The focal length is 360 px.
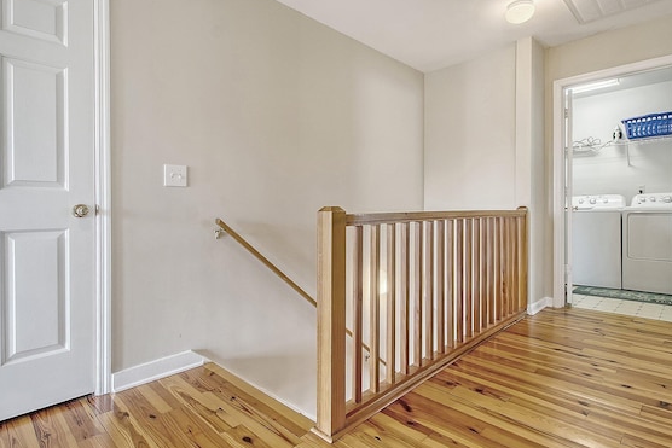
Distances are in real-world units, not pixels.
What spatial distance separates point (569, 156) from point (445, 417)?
2720 mm

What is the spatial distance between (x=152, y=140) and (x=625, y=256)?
4.54 m

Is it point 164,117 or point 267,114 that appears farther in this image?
point 267,114

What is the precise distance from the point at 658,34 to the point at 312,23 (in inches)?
103

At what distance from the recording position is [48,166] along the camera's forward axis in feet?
5.48

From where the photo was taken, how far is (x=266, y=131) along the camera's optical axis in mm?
2445

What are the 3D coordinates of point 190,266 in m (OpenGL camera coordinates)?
(-0.82, -0.24, -2.06)

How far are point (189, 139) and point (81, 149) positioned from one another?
1.66 feet

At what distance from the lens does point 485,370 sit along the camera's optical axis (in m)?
1.97

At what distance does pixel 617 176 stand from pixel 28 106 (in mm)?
5510

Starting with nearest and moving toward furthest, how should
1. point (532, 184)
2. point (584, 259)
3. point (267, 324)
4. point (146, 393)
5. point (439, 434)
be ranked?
point (439, 434), point (146, 393), point (267, 324), point (532, 184), point (584, 259)

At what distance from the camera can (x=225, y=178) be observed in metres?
2.22

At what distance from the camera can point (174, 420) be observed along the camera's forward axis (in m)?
1.54

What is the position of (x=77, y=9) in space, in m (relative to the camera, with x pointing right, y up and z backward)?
(-1.20, 1.00, -1.73)

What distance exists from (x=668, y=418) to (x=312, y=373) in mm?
2045

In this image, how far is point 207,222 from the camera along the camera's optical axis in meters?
2.14

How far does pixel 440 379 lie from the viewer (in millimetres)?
1867

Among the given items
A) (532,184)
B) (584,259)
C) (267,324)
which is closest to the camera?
(267,324)

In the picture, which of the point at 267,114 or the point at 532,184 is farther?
the point at 532,184

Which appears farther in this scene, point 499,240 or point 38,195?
point 499,240

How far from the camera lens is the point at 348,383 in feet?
10.6

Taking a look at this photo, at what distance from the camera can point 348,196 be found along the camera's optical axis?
3.08 metres

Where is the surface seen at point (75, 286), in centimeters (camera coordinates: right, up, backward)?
(-121, -29, -172)
